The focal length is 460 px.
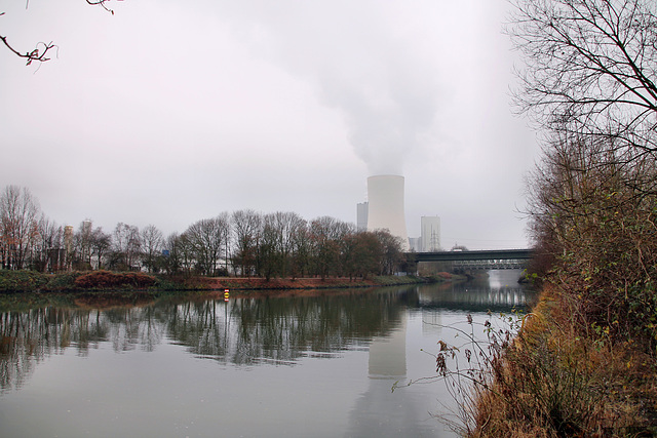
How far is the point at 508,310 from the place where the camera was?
30.1 m

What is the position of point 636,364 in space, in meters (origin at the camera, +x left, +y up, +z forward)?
(-3.48, -1.65, 5.21)

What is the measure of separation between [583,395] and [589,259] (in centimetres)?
206

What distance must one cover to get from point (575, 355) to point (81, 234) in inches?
2388

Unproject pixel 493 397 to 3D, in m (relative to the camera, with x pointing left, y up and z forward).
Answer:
(-1.80, -1.95, 5.04)

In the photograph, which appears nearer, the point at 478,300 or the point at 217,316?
the point at 217,316

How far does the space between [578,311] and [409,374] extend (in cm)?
523

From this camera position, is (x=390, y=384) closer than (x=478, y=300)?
Yes

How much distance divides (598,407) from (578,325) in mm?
2608

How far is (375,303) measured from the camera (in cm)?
3253

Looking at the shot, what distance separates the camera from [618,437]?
375 centimetres

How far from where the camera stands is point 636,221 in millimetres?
4914

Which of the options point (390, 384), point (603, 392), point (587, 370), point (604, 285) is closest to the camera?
point (603, 392)

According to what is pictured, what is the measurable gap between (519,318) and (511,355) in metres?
1.40

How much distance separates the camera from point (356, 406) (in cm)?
790

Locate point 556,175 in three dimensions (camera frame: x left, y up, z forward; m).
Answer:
(-7.62, 1.44, 15.41)

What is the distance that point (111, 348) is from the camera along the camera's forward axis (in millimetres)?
13297

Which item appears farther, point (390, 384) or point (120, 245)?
point (120, 245)

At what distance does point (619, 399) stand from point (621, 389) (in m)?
0.41

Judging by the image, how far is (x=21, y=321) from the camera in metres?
19.3

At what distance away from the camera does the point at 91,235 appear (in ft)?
186

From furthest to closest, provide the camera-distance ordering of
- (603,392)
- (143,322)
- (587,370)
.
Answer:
1. (143,322)
2. (587,370)
3. (603,392)

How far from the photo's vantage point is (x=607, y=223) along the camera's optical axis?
5535 mm
